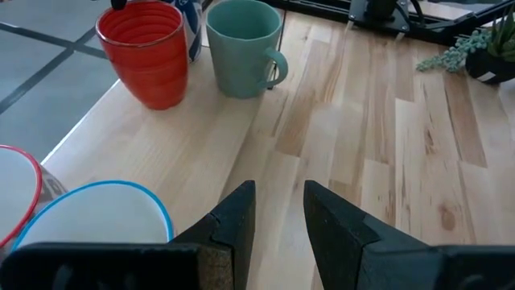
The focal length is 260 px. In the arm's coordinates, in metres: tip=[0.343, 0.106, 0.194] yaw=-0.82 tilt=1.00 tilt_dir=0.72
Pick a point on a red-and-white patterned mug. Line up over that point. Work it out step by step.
Red-and-white patterned mug: at (30, 188)
Spot straight below the gripper: (261, 283)
Gap right in the picture ≈ -0.149 m
Gap up in the picture ≈ 0.025 m
Picture right, in the arm's axes = (cos(yaw), sin(yaw)) = (cos(-0.82), sin(-0.82)) = (0.682, -0.731)
Picture up, in the arm's axes = (-sin(yaw), cos(yaw)) = (0.731, 0.682)
Move = gap right × picture right + gap up × picture up = -0.149 × (0.682, -0.731) + 0.025 × (0.731, 0.682) = (-0.083, 0.126) m
Target = tip + move = (0.343, 0.106) + (-0.083, 0.126) = (0.260, 0.232) m
Distance to move = √((-0.083)² + 0.126²) = 0.151 m
Lined up before moving (within 0.02 m)? 0.151 ≥ 0.02, so no
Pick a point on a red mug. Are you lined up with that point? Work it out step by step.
Red mug: at (140, 31)
Spot straight below the gripper: (261, 283)
Gap right in the picture ≈ -0.148 m
Gap up in the picture ≈ 0.239 m
Picture right, in the arm's axes = (cos(yaw), sin(yaw)) = (cos(-0.82), sin(-0.82)) = (0.682, -0.731)
Picture up, in the arm's axes = (-sin(yaw), cos(yaw)) = (0.731, 0.682)
Move = gap right × picture right + gap up × picture up = -0.148 × (0.682, -0.731) + 0.239 × (0.731, 0.682) = (0.074, 0.271) m
Target = tip + move = (0.343, 0.106) + (0.074, 0.271) = (0.417, 0.377) m
Distance to move = √(0.074² + 0.271²) = 0.281 m
Lined up (within 0.02 m)? 0.281 ≥ 0.02, so no
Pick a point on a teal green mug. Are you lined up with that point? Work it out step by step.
Teal green mug: at (244, 23)
Spot straight below the gripper: (261, 283)
Gap right in the picture ≈ -0.028 m
Gap up in the picture ≈ 0.279 m
Picture right, in the arm's axes = (cos(yaw), sin(yaw)) = (cos(-0.82), sin(-0.82)) = (0.682, -0.731)
Picture up, in the arm's axes = (-sin(yaw), cos(yaw)) = (0.731, 0.682)
Move = gap right × picture right + gap up × picture up = -0.028 × (0.682, -0.731) + 0.279 × (0.731, 0.682) = (0.185, 0.211) m
Target = tip + move = (0.343, 0.106) + (0.185, 0.211) = (0.528, 0.317) m
Distance to move = √(0.185² + 0.211²) = 0.281 m
Lined up (within 0.02 m)? 0.281 ≥ 0.02, so no
